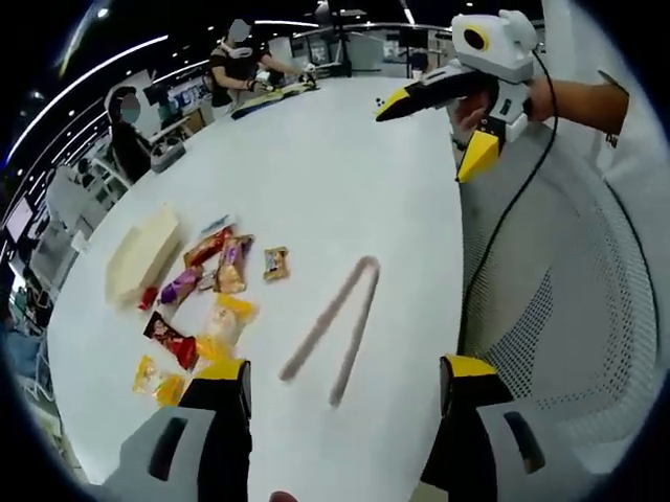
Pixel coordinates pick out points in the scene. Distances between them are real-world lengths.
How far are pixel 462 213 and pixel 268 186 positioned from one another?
30.9cm

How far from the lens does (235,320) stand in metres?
0.194

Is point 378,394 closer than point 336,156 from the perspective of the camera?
Yes

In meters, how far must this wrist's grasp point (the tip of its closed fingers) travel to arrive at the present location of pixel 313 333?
0.073

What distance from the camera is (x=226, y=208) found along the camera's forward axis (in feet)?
1.088

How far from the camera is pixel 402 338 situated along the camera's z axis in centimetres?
17.9

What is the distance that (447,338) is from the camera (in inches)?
6.80

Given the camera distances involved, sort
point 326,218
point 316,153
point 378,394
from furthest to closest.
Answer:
1. point 316,153
2. point 326,218
3. point 378,394

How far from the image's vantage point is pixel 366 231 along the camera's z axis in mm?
261

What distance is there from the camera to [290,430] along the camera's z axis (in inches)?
5.41

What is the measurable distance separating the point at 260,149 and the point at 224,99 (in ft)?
3.740

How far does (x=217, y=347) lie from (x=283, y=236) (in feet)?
0.506

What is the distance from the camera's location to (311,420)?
14.2 cm

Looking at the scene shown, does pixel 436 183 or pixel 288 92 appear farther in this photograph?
pixel 288 92

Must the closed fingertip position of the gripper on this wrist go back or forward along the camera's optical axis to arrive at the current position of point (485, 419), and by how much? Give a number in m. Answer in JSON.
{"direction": "back", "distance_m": 0.077}

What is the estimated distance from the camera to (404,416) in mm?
137

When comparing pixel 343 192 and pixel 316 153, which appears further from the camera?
pixel 316 153

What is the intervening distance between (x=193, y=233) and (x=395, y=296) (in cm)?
32.1

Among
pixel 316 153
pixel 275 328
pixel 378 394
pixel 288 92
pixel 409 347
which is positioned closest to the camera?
pixel 378 394

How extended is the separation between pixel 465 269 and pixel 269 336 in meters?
0.218

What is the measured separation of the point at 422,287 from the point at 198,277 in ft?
0.833

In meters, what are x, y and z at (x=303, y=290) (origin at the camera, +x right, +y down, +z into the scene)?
(-0.039, 0.033, 0.221)

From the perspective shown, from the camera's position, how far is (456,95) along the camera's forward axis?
0.559 feet

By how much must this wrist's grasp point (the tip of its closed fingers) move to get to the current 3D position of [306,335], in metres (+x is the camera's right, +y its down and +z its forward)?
(-0.029, 0.020, 0.067)

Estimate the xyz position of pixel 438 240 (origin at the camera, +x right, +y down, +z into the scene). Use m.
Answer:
(0.112, -0.020, 0.241)

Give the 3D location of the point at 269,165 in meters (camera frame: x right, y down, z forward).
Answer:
(-0.145, -0.185, 0.405)

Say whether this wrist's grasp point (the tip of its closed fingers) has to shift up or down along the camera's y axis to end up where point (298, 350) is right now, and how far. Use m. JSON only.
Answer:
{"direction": "down", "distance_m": 0.032}
